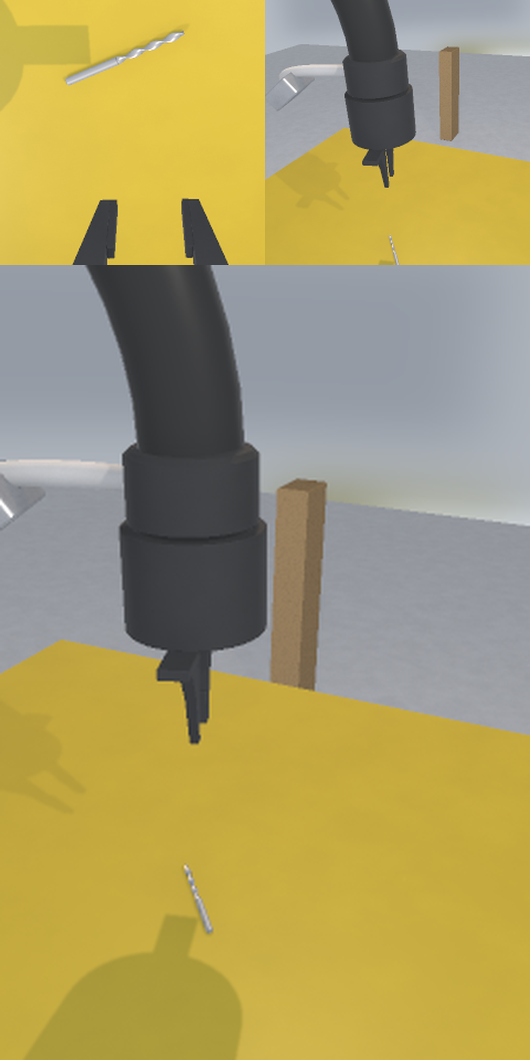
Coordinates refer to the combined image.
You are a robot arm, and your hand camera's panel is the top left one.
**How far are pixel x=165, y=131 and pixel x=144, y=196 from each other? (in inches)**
2.0

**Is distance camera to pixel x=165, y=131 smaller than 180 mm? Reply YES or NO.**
NO.

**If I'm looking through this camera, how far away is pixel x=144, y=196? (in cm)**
29.8

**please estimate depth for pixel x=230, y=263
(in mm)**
333

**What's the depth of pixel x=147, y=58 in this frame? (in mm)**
247

